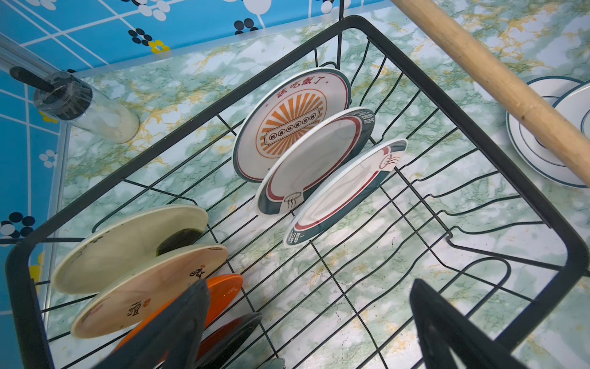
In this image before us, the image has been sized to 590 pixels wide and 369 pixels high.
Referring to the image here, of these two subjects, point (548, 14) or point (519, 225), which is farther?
point (548, 14)

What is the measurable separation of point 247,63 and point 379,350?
0.507 m

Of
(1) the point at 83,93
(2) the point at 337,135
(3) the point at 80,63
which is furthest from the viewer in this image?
(3) the point at 80,63

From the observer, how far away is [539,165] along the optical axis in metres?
0.331

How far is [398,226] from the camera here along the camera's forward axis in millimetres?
322

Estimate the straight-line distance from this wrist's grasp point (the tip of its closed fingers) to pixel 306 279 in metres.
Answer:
0.241

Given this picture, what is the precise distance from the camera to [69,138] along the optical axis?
39.9cm

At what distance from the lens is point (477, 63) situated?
16.8 centimetres

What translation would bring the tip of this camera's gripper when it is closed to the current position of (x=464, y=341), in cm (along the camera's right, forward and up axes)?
(4.5, -3.6, 0.6)

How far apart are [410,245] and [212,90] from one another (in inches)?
17.26

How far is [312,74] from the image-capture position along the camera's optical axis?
0.702 feet

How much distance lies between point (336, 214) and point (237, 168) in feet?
0.488

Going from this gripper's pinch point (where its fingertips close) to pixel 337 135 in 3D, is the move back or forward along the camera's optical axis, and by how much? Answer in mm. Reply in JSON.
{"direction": "forward", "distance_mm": 157}

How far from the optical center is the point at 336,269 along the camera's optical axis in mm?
313

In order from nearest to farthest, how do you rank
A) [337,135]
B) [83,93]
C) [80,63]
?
[337,135] → [83,93] → [80,63]

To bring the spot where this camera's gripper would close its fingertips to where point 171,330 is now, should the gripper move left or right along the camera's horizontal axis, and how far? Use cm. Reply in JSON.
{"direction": "left", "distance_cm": 4.4}

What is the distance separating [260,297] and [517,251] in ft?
1.269

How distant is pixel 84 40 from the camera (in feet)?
1.345

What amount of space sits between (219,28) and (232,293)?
1.584ft

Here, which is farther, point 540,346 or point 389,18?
point 389,18

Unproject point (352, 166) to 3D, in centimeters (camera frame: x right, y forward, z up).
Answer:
(4.1, 19.1, 0.5)

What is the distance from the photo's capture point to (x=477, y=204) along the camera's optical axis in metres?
0.324

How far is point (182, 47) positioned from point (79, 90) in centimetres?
22.7

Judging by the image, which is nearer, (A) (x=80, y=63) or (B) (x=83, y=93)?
(B) (x=83, y=93)

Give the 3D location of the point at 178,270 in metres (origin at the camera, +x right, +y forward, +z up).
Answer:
(-0.163, 0.259, -0.116)

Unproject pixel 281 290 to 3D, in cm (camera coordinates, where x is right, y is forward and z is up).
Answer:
(-3.9, 30.9, -16.7)

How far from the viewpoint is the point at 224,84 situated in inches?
16.13
